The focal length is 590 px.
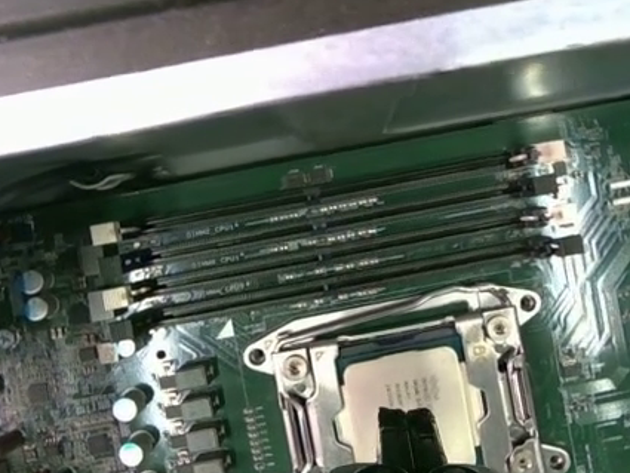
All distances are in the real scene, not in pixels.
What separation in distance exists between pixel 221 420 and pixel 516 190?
127mm

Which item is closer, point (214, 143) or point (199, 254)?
point (214, 143)

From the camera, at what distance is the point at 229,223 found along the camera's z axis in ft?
0.663

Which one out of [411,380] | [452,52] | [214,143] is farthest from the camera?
[411,380]

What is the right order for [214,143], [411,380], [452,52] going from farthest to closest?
[411,380]
[214,143]
[452,52]

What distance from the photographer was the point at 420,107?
0.155 metres

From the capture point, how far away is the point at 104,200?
0.675ft

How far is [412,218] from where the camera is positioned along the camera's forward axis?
198 mm

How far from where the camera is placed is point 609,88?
175mm

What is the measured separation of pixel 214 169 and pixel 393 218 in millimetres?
63

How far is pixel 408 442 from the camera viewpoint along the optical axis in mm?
132

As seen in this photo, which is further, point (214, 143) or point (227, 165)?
point (227, 165)

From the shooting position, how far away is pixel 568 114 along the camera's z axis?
0.193 m

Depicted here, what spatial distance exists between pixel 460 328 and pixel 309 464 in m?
0.068

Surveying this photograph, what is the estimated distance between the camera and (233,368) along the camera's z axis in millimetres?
206

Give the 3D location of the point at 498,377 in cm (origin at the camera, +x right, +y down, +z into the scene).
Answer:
(6.1, 4.7, 19.3)

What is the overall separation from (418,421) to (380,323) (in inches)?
2.30

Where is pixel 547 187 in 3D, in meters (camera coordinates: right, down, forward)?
(0.073, -0.015, 0.177)

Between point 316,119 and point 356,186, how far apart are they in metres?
0.049

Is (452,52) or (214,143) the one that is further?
(214,143)

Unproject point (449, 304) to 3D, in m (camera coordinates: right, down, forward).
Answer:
(0.046, 0.023, 0.197)

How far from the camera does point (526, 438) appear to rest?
19.6 cm

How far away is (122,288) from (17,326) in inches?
1.96
